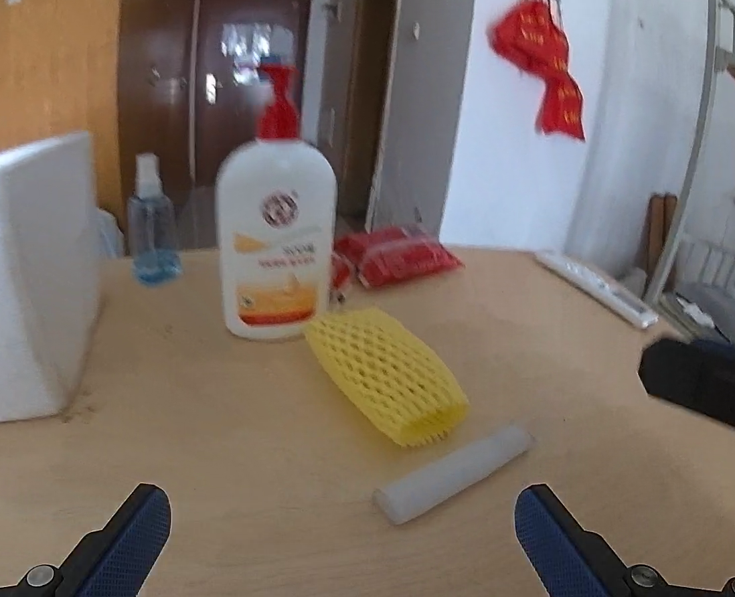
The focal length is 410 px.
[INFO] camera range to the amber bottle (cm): not in this picture
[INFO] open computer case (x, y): not found
[INFO] lens-to-surface at (652,243) distance (cm): 201.3
[INFO] nearer the camera, the surface at (180,439) or the wooden table seen at (239,571): wooden table seen at (239,571)
[INFO] pixel of the white foam stick: (452,474)
